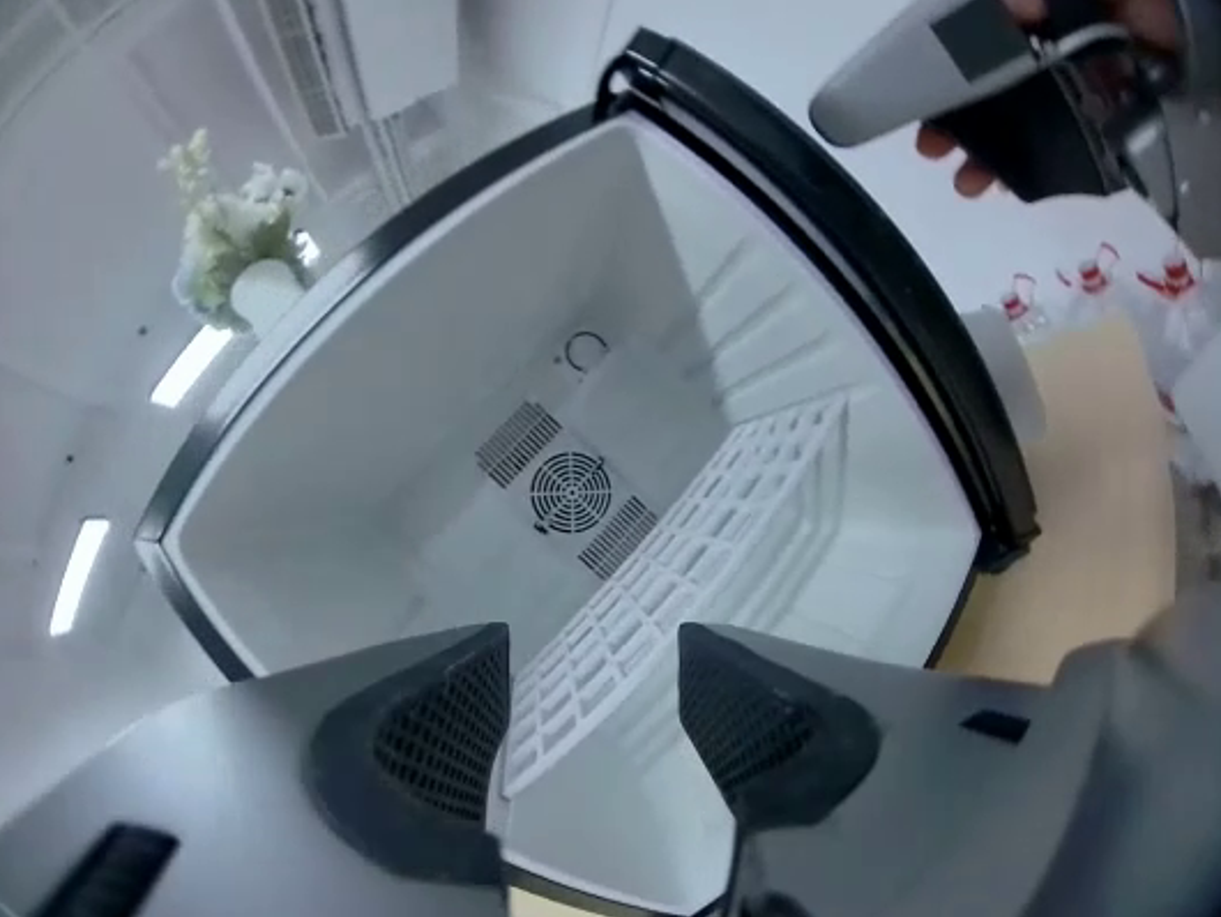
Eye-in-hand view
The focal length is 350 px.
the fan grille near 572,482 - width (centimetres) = 7.9
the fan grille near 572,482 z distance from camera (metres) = 0.346
